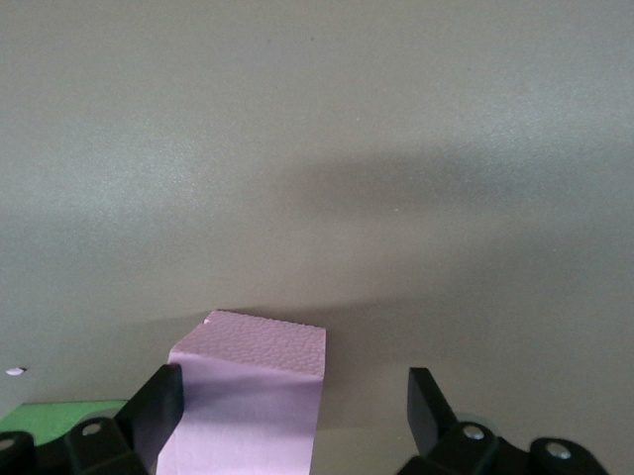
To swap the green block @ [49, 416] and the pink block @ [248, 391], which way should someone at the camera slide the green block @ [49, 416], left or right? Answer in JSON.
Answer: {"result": "right"}
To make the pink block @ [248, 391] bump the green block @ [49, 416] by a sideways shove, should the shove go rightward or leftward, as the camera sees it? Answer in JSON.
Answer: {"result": "leftward"}
